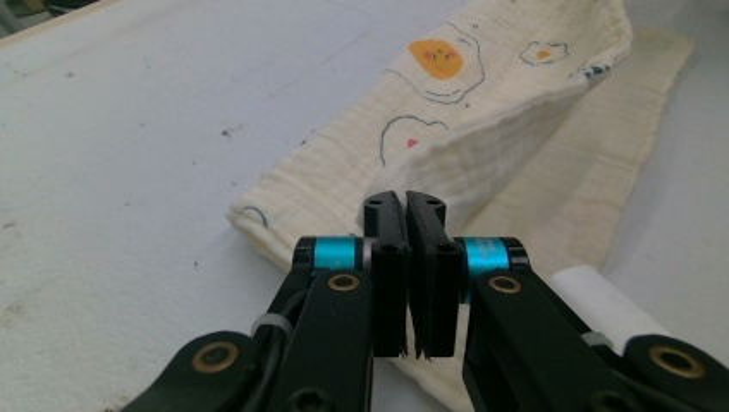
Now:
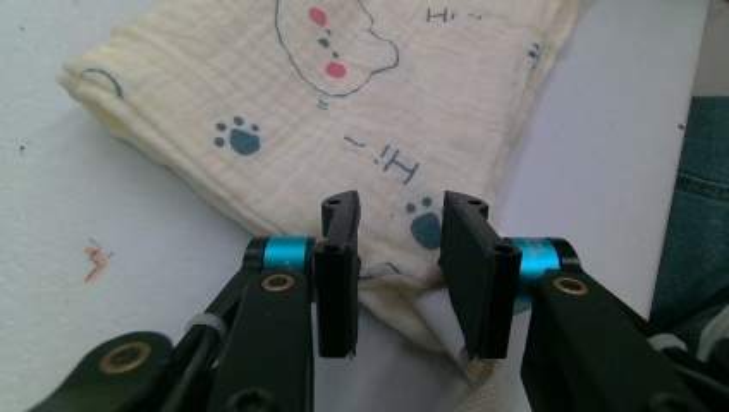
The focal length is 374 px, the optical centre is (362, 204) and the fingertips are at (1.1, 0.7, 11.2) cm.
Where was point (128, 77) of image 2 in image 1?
[271, 210]
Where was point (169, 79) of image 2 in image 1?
[300, 209]
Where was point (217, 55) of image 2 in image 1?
[336, 186]
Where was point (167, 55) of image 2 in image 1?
[299, 190]
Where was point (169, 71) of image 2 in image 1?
[300, 202]
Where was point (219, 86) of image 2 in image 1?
[337, 210]
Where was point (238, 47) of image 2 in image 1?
[351, 177]
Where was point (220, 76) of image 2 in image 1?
[338, 202]
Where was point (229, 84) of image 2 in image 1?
[345, 208]
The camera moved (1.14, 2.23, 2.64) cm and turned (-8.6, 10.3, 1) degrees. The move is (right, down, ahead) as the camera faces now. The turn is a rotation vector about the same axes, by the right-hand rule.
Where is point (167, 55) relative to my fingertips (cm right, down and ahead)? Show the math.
Same point in image 1: (299, 190)
Lens distortion: small
Without the rotation = (299, 190) rotated by (8.6, -10.3, -1) degrees = (224, 133)
Disparity in y = 133 - 55 = 78 px
Pixels from centre = 133 - 204 = -71 px
Depth = (focal length · move down - pixels from centre · move ahead) / disparity = (374 · 2.23 - (-71) · 2.64) / 78 = (834.02 - (-187.44)) / 78 = 1021.46 / 78 = 13.1 cm
Right of the camera = (x - centre x) · depth / focal length = (167 - 362) · 13.1 / 374 = -6.8 cm
Down from the camera = (y - centre y) · depth / focal length = (55 - 204) · 13.1 / 374 = -5.2 cm
Offset = (right, down, depth) - fingertips = (-6.8, -5.2, 13.1) - (1.1, 0.7, 11.2) = (-7.9, -5.9, 1.9) cm
Is that point where the fingertips would close? no
